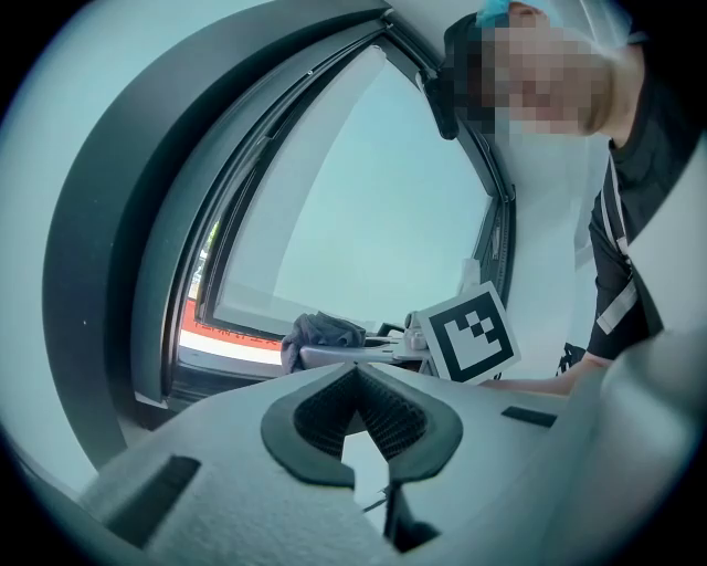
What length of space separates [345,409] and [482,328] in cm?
10.6

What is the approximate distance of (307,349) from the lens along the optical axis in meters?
0.157

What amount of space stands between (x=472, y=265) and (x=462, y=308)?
66.4 cm

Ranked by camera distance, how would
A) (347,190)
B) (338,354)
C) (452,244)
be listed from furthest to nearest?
(452,244), (347,190), (338,354)

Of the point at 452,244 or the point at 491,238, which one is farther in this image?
the point at 491,238

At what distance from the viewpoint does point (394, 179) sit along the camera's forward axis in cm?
36.6

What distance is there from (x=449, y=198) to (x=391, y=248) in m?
0.303

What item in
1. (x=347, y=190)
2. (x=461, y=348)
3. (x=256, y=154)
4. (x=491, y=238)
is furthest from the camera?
(x=491, y=238)

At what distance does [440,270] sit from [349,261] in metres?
0.353

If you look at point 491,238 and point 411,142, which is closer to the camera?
point 411,142

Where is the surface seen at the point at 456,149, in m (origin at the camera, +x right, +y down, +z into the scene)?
(0.370, -0.476, 0.451)

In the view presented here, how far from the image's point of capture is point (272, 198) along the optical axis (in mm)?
259

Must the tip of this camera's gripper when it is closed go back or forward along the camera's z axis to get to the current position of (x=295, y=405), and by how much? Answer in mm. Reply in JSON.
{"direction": "back", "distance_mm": 51}

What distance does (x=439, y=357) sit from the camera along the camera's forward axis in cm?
9.9

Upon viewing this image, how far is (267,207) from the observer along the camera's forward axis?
0.260m

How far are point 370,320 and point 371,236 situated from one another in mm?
217

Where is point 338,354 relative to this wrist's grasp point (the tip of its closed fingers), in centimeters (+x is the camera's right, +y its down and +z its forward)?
(-2.1, 1.1, 3.0)

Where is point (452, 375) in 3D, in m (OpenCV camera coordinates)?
(0.065, 0.062, 0.093)

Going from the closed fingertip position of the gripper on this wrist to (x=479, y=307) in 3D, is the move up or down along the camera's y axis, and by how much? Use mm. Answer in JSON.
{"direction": "up", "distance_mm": 35}

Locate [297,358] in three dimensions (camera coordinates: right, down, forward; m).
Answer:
(-0.060, 0.083, 0.165)

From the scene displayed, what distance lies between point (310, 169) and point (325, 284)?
232 mm

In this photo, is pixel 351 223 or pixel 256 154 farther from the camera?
pixel 351 223

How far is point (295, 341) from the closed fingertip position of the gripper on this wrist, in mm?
96

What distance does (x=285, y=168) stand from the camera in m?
0.254

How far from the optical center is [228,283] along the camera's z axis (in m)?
0.253

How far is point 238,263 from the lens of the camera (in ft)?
0.841

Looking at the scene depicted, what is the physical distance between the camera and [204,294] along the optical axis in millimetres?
209
